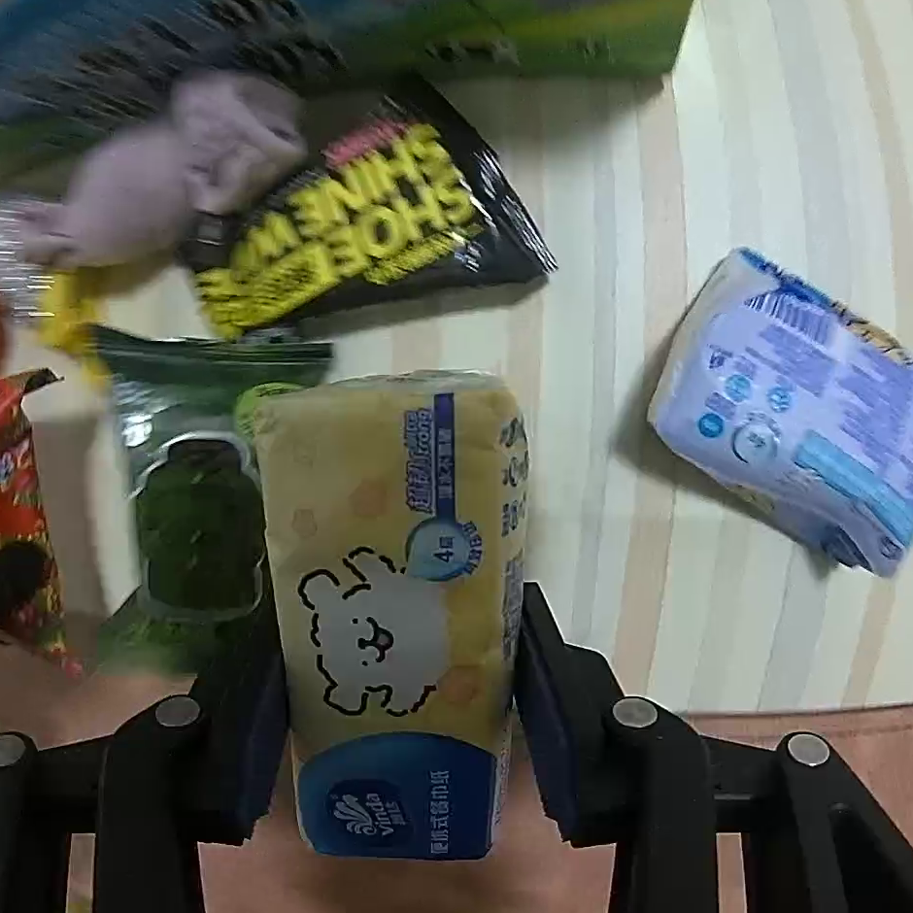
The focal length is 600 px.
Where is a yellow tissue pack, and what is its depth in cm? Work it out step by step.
Position in the image: (396, 563)
Edge pixels: (280, 635), (521, 606)
Size in pixels = sqrt((521 - 280)^2 + (635 - 606)^2) = 243 px
Real size: about 3.8 cm
Depth = focal length * real size / size in pixels = 600 * 3.8 / 243 = 9.4 cm
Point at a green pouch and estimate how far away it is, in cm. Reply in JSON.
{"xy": [193, 501], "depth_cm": 17.4}
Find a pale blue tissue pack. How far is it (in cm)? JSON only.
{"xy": [816, 418], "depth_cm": 12.0}
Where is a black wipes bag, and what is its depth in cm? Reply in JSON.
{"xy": [348, 232], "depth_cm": 17.1}
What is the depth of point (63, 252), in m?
0.193
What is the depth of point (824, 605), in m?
0.151
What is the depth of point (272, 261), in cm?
17.9
